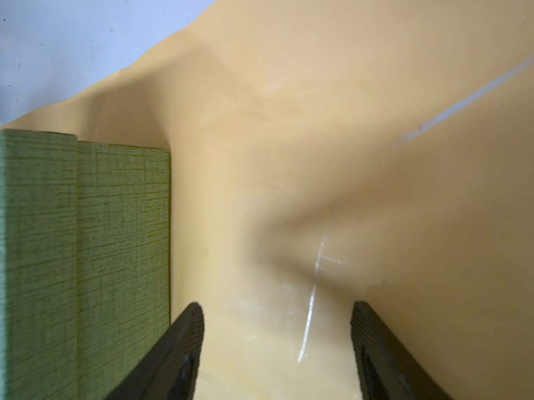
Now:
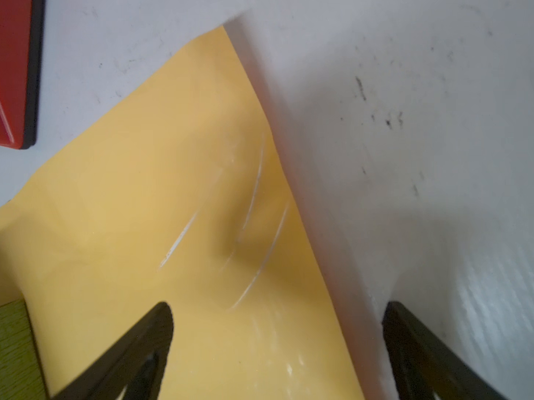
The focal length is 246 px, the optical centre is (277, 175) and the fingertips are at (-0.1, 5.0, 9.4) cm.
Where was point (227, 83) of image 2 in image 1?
out of view
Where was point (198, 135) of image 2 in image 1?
out of view
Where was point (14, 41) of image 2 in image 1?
out of view
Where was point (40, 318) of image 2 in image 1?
[185, 175]
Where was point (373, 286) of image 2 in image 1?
out of view
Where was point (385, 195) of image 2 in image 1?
out of view
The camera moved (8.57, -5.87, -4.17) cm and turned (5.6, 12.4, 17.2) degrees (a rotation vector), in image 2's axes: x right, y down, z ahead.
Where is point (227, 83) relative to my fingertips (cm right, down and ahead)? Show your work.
Match in image 1: out of view, so can't triangulate
Estimated depth ≈ 11.6 cm
Right of the camera ≈ -2.4 cm
Down from the camera ≈ -4.1 cm
From the fingertips = (right, down, depth) − fingertips = (-2.4, -4.1, 11.6) − (-0.1, 5.0, 9.4) = (-2.3, -9.1, 2.2) cm
Between the fingers? no
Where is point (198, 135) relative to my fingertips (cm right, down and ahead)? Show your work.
Match in image 1: out of view, so can't triangulate
Estimated depth ≈ 12.3 cm
Right of the camera = (x − centre x) × depth / focal length = (198 − 277) × 12.3 / 246 = -4.0 cm
Down from the camera = (y − centre y) × depth / focal length = (135 − 175) × 12.3 / 246 = -2.0 cm
From the fingertips = (right, down, depth) − fingertips = (-4.0, -2.0, 12.3) − (-0.1, 5.0, 9.4) = (-3.9, -7.0, 2.9) cm
Between the fingers? no
